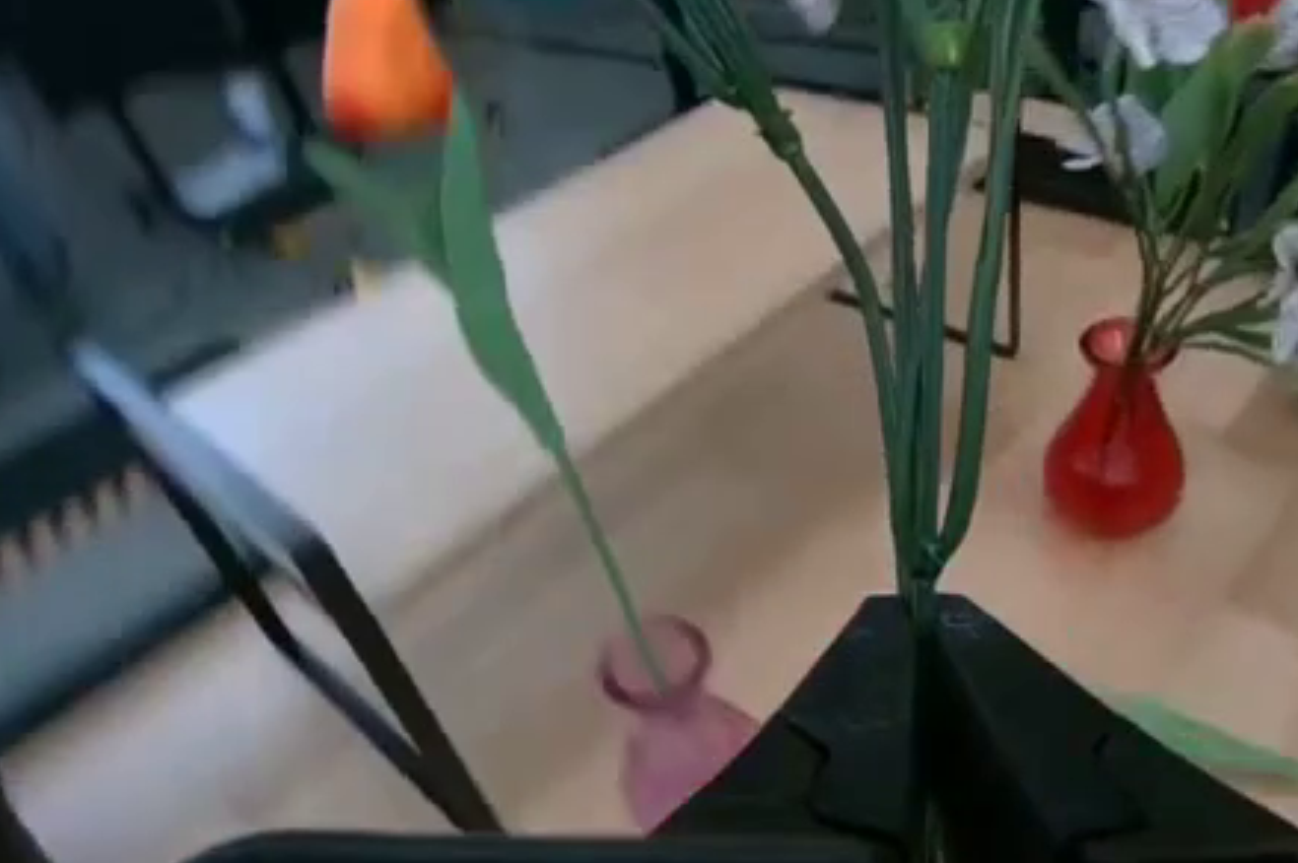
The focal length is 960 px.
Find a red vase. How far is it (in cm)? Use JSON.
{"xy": [1116, 456], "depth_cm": 45.8}
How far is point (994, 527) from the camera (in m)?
0.499
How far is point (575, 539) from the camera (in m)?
0.533
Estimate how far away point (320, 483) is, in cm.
35.7
